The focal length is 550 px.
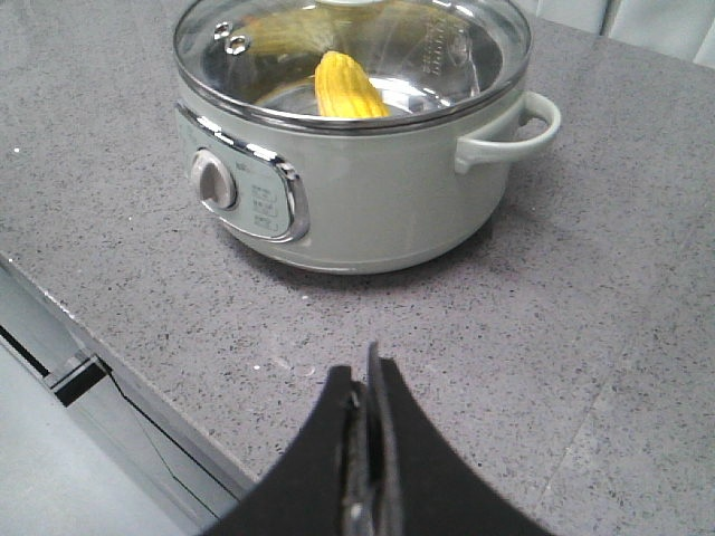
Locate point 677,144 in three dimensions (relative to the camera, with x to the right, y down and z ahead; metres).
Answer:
(0.300, -0.102, 0.515)

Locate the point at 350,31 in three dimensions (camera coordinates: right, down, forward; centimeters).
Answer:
(-0.3, -18.8, 46.7)

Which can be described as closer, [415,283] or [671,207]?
[415,283]

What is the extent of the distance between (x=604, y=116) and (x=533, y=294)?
255 mm

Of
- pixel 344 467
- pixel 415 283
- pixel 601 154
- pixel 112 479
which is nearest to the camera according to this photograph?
pixel 344 467

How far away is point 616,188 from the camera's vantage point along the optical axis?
47.3 cm

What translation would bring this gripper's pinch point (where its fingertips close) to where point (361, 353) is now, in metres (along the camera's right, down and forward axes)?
(0.002, 0.032, 0.243)

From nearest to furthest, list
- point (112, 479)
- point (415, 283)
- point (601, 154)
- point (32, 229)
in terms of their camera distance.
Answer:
point (415, 283), point (32, 229), point (601, 154), point (112, 479)

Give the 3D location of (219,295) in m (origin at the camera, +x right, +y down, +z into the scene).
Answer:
(-0.096, 0.029, 0.394)

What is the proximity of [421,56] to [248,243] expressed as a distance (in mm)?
220

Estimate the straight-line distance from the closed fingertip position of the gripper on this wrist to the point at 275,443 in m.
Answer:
0.22

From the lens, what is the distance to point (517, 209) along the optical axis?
45.5 centimetres

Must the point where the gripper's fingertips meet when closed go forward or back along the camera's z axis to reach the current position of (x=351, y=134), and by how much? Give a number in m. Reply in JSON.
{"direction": "forward", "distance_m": 0.179}

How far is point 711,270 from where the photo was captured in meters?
0.41

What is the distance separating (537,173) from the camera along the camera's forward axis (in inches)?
19.18

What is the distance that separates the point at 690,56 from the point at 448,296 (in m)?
0.47

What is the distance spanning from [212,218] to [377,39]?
20.4cm

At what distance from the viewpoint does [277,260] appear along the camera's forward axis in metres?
0.42

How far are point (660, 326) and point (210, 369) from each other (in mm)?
300

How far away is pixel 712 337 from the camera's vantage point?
0.37 meters

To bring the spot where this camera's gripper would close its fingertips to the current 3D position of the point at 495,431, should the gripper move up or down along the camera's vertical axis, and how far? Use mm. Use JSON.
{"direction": "down", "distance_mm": 71}

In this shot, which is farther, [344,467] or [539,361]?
[539,361]

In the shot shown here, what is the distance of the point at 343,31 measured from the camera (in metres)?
0.47

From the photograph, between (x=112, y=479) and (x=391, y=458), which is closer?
(x=391, y=458)

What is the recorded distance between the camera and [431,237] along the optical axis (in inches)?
14.38

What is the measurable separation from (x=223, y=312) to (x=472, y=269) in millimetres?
183

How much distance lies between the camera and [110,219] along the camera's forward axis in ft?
1.47
